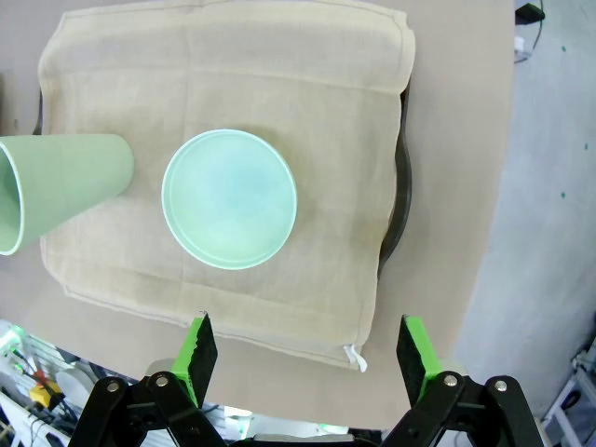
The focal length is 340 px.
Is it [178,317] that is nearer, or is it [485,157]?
[485,157]

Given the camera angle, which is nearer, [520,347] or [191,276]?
[191,276]

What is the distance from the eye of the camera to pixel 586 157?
1.02 m

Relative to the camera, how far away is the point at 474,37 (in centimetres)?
24.6

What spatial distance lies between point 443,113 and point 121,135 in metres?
0.32

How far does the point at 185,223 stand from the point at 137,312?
18.0 centimetres

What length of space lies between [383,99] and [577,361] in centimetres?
187.4

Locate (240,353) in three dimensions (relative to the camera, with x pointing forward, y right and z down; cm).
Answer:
(37.8, -6.9, 14.6)

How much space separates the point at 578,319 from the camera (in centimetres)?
122.7

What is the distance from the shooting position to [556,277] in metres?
1.19

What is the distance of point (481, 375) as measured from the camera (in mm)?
1380

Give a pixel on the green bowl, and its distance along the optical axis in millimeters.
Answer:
[230,197], 296 millimeters

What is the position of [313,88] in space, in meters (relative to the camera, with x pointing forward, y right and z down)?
(0.275, 0.012, -0.123)

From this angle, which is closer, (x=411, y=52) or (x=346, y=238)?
(x=411, y=52)

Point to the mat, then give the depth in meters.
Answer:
[280,75], 0.274 meters

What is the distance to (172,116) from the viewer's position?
29.6cm

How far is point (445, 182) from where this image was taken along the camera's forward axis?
291 millimetres

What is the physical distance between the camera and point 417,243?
1.021ft

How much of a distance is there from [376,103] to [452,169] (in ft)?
0.30
